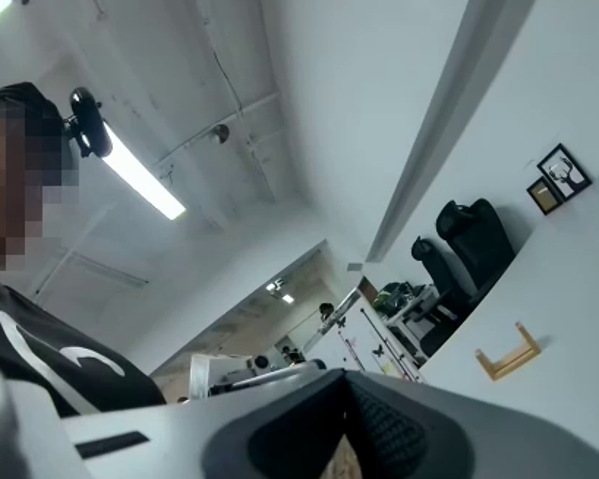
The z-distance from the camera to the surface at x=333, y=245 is 119.6 inches.
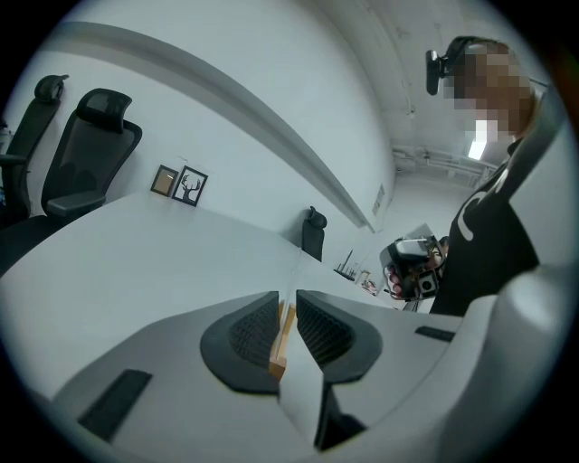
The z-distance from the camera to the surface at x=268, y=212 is 40.2 inches.
